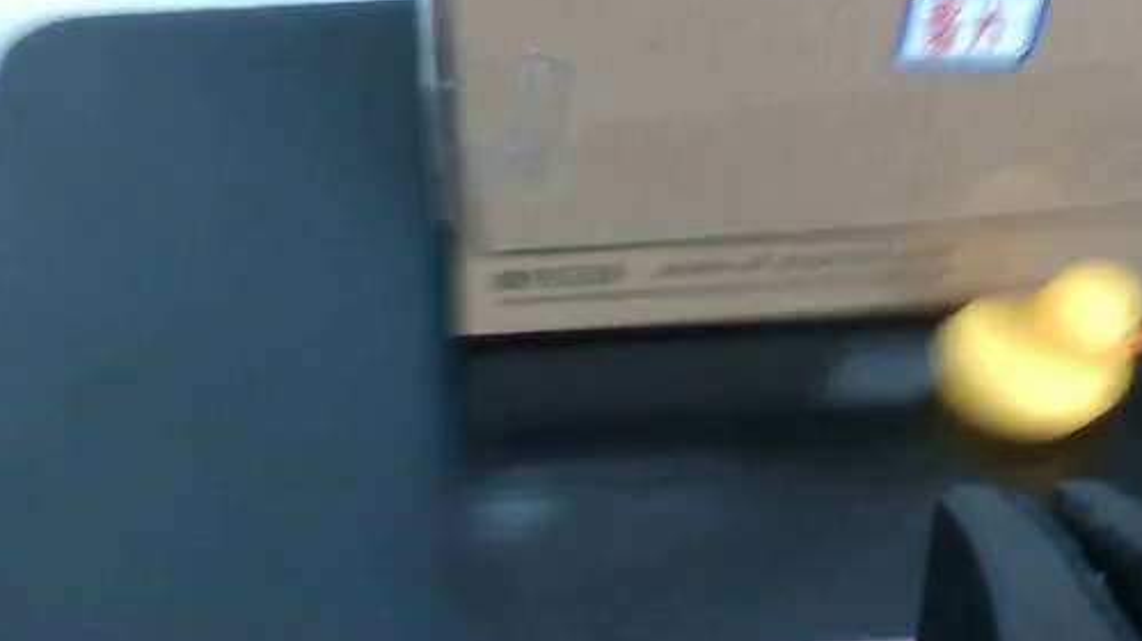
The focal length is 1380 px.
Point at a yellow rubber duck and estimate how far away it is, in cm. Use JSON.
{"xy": [1035, 367], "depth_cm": 41.3}
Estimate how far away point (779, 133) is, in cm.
39.9
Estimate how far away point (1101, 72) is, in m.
0.391
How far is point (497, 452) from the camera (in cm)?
41.0
